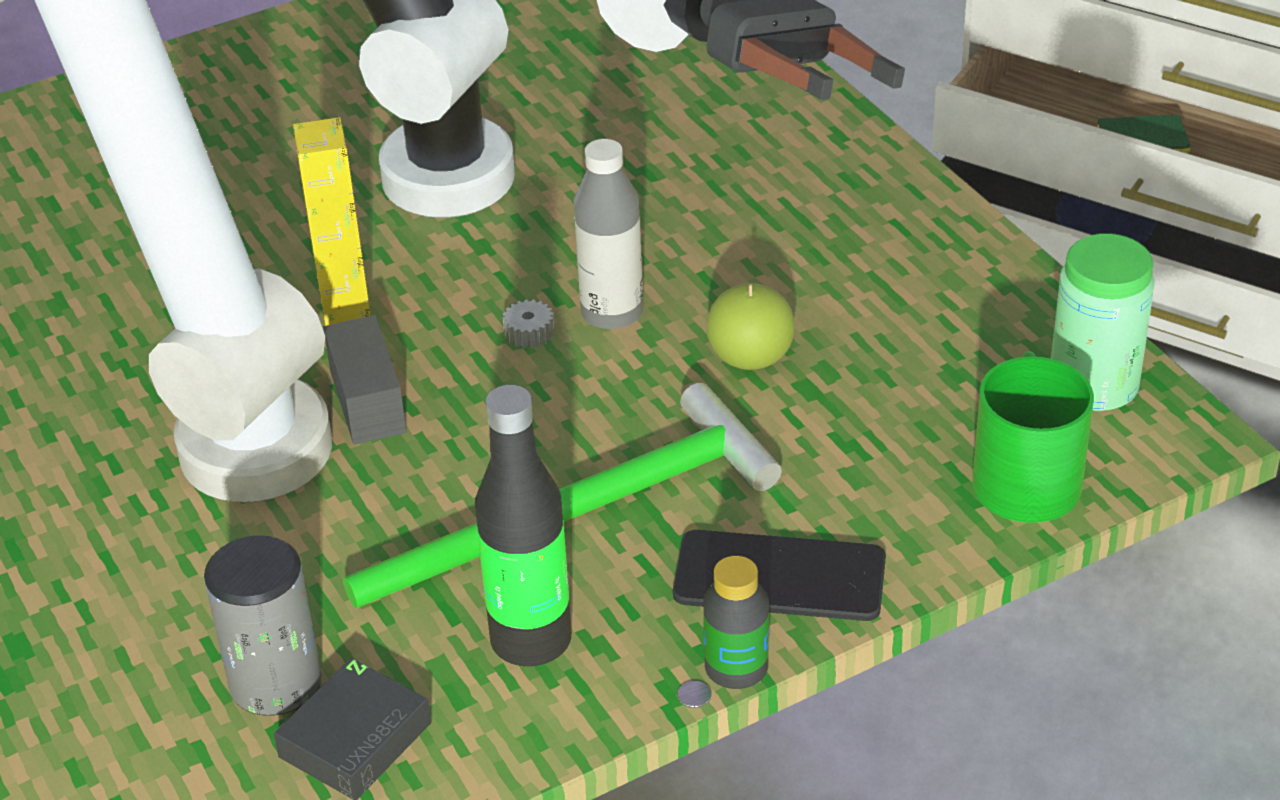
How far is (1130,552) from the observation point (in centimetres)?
264.6

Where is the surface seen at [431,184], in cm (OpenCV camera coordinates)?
(-18.4, -19.1, 204.7)

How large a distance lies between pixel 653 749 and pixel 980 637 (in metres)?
1.013

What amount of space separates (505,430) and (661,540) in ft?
0.860

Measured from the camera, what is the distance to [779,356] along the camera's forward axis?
187.8 cm

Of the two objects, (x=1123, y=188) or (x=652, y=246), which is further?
(x=1123, y=188)

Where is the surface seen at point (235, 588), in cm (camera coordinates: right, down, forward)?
(-27.4, 12.7, 156.4)

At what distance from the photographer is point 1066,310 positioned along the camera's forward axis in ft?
5.899

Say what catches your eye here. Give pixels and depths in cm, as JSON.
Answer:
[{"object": "box", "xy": [353, 728], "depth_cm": 159.2}]

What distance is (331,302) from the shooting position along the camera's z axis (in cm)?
193.0

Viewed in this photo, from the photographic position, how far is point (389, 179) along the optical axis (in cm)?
206.5

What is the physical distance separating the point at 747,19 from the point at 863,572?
0.464 meters

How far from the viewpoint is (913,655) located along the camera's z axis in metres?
2.540

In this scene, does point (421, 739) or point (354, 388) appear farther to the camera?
point (354, 388)

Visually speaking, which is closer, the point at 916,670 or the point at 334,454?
the point at 334,454

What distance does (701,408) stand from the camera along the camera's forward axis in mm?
1831

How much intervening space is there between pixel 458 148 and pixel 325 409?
1.077 feet

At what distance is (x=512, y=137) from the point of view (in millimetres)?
2156
